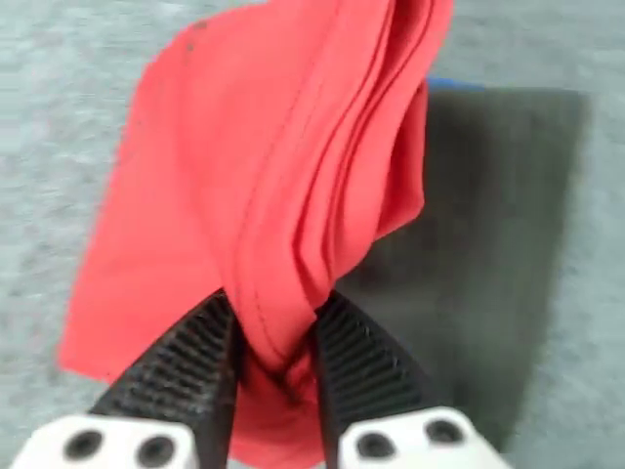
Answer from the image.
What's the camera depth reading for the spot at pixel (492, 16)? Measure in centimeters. 26 centimeters
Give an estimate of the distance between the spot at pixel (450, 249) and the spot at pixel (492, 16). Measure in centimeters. 14 centimeters
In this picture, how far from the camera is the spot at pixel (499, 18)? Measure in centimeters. 26 centimeters
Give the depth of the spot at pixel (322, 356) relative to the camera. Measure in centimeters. 10 centimeters
